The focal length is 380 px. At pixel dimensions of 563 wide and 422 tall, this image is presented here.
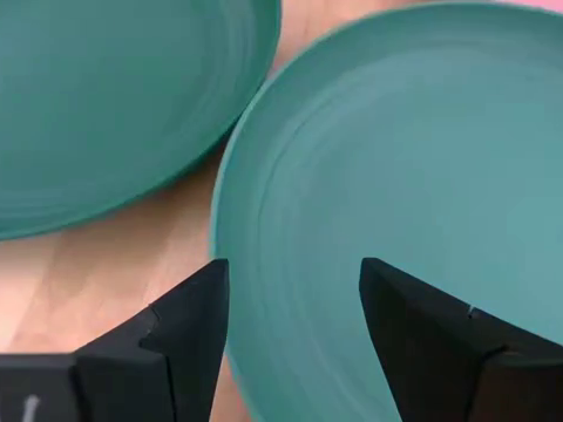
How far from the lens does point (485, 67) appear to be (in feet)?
0.70

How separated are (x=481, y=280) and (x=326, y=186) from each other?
81mm

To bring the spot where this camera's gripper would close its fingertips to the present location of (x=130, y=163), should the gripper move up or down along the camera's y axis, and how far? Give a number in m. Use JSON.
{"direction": "up", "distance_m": 0.045}

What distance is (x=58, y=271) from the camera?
166 millimetres

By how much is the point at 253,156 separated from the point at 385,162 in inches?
2.64

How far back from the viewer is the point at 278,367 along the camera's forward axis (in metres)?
0.14

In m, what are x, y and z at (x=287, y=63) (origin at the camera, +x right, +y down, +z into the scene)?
(0.003, -0.069, 0.180)

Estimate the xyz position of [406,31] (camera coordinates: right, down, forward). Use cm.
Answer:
(6.5, -9.5, 20.4)

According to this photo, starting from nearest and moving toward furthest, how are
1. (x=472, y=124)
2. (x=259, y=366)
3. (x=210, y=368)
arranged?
(x=210, y=368), (x=259, y=366), (x=472, y=124)

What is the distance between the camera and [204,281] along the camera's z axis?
86mm

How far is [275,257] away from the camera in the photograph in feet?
0.54

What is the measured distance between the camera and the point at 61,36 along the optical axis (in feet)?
0.73

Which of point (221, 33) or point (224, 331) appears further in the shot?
point (221, 33)

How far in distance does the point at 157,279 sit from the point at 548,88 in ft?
0.74

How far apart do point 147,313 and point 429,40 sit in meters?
0.21

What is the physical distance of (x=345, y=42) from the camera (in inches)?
7.66

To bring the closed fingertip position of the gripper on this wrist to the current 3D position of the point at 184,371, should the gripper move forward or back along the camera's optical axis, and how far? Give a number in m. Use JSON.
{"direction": "back", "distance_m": 0.045}

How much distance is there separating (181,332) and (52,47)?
23.1cm

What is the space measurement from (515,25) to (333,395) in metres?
0.21

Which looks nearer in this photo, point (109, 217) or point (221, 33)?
point (109, 217)

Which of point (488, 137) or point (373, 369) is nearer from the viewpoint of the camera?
point (373, 369)

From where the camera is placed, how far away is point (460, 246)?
0.592 ft

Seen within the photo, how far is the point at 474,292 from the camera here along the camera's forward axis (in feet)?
0.56

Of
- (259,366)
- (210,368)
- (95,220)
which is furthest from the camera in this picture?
(95,220)

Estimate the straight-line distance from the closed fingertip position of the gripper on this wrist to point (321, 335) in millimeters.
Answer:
56

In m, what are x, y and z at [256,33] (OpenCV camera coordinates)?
(-0.014, -0.097, 0.207)

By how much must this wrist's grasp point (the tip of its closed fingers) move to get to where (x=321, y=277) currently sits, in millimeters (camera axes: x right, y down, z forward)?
(14, 8, 56)
